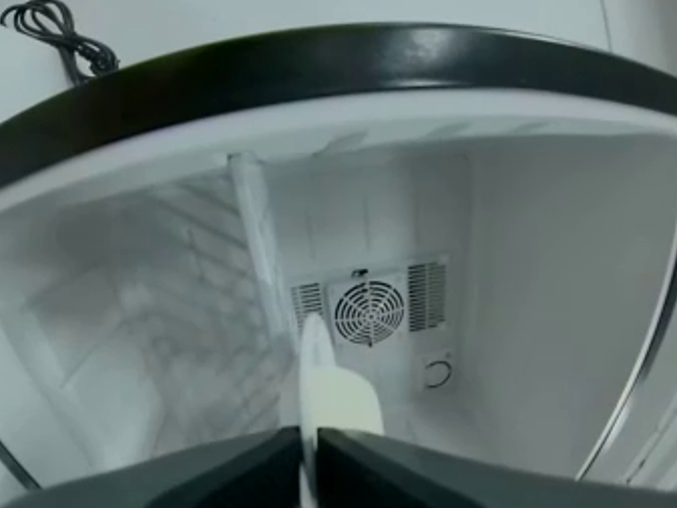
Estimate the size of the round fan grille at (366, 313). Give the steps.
Real size ~ 7.8 cm
Edge pixels: (334, 313), (402, 313)
Size in the image = 402 - 334 = 68 px
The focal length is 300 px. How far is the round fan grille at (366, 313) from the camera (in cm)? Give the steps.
Depth = focal length * real size / size in the image = 300 * 7.8 / 68 = 34.4 cm
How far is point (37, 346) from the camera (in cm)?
15.7
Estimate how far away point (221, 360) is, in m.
0.347
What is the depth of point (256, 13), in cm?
34.9
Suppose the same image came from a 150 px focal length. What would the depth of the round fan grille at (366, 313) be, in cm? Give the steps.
Depth = focal length * real size / size in the image = 150 * 7.8 / 68 = 17.2 cm
